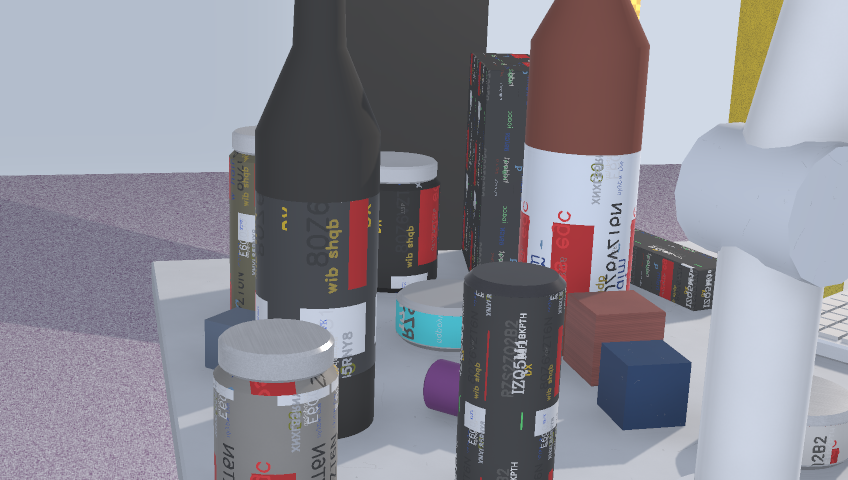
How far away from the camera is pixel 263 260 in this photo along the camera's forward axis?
26.52 inches

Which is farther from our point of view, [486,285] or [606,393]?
[606,393]

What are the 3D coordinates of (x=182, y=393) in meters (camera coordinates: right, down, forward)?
(-0.162, 0.103, 0.753)

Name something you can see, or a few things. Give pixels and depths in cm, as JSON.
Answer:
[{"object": "jar", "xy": [275, 402], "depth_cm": 55.6}]

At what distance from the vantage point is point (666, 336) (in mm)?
902

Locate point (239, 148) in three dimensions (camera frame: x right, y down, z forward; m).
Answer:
(-0.141, -0.070, 0.857)

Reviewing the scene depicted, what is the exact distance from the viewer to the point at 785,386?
510 mm

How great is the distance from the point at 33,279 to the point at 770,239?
319.3 cm

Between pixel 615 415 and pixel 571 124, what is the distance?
0.213 meters

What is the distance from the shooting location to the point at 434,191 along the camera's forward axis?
3.231 ft

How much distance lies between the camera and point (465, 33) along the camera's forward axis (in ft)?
8.691

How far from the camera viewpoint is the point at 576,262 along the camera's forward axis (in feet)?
2.722

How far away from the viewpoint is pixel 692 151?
0.523 metres

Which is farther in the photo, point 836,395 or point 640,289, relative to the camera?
point 640,289

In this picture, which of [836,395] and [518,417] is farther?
[836,395]

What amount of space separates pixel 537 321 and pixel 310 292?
0.531ft

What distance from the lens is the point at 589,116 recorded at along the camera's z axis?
2.633 feet

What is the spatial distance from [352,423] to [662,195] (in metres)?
4.376
